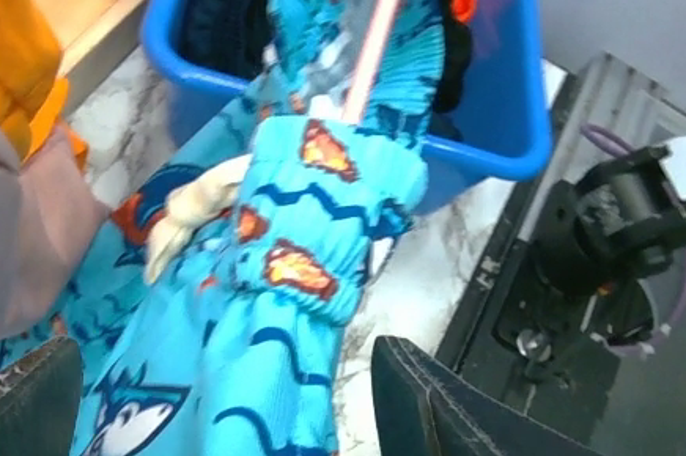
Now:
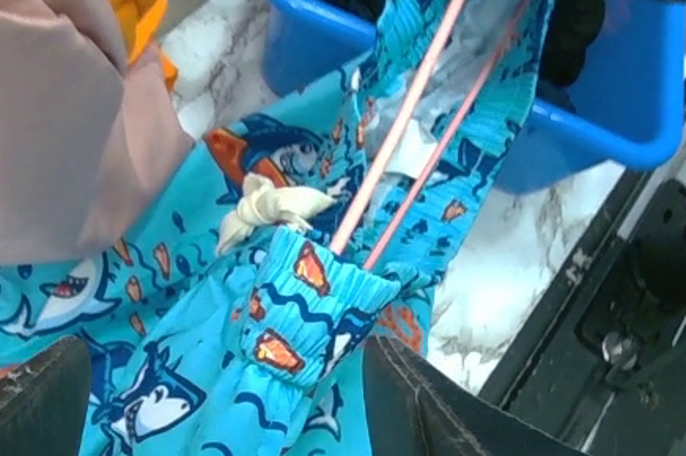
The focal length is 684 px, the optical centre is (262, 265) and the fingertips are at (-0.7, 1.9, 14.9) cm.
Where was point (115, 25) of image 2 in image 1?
[1, 138]
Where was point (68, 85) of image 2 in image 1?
out of view
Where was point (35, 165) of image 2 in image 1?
out of view
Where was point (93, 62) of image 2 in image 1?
out of view
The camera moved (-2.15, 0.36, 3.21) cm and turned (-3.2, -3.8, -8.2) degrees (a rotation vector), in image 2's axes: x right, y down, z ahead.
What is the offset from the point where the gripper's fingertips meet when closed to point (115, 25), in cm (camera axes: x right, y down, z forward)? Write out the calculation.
Same point in image 1: (1, 138)
Lens distortion: small
With the camera's turn undone = (1, 138) rotated by (3.2, 3.8, 8.2) degrees = (72, 69)
Shift in y = 69 - 25 = 44 px
Pixels from centre = 69 - 265 = -196 px
Depth = (focal length * move down - pixels from centre * move ahead) / shift = (684 * 0.36 - (-196) * 3.21) / 44 = (246.24 - (-629.16)) / 44 = 875.4 / 44 = 19.9 cm
Right of the camera = (x - centre x) * depth / focal length = (115 - 262) * 19.9 / 684 = -4.3 cm
Down from the camera = (y - centre y) * depth / focal length = (25 - 265) * 19.9 / 684 = -7.0 cm
From the fingertips = (right, down, depth) - fingertips = (-4.3, -7.0, 19.9) - (-0.7, 1.9, 14.9) = (-3.6, -8.9, 5.0) cm
Between the fingers? no
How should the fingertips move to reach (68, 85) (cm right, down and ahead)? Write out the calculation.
Same point in image 1: out of view, so can't triangulate
Estimated depth: about 18.7 cm
Right of the camera = (x - centre x) * depth / focal length = (68 - 262) * 18.7 / 684 = -5.3 cm
Down from the camera = (y - centre y) * depth / focal length = (85 - 265) * 18.7 / 684 = -4.9 cm
From the fingertips = (right, down, depth) - fingertips = (-5.3, -4.9, 18.7) - (-0.7, 1.9, 14.9) = (-4.6, -6.8, 3.8) cm
Between the fingers? no
